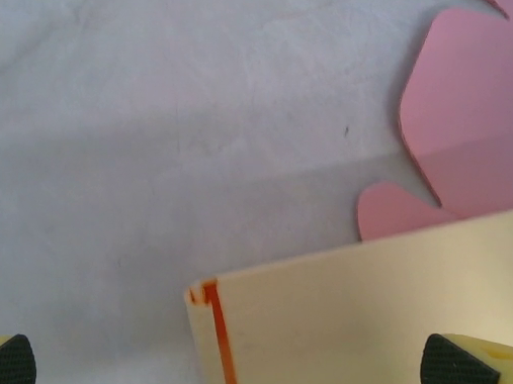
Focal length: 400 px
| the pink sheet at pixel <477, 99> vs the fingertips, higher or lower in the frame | higher |
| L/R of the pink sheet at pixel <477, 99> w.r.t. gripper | right |
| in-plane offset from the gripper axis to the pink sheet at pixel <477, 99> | 11.4 centimetres right / 3.8 centimetres up |
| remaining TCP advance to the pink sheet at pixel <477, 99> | 11.2 centimetres |
